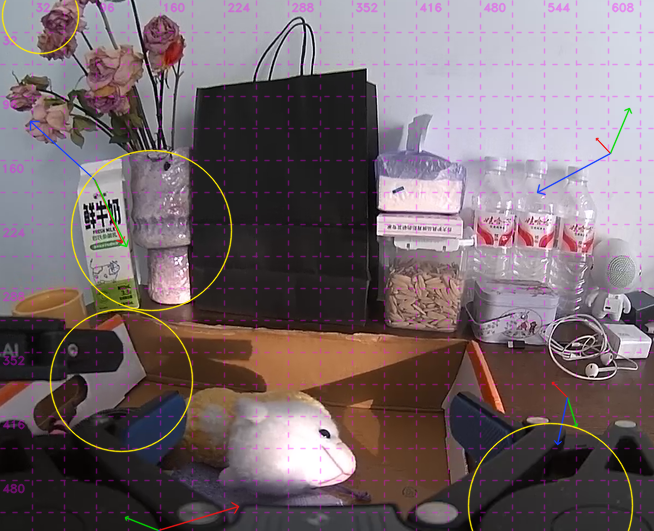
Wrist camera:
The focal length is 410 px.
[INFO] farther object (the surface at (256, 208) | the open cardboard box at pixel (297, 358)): the surface at (256, 208)
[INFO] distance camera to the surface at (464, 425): 113 mm
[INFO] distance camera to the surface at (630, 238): 504 mm
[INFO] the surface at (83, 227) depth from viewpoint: 522 mm
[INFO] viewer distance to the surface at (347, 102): 464 mm
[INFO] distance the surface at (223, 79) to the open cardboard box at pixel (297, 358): 485 mm
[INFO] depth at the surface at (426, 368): 317 mm
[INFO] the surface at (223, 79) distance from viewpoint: 597 mm
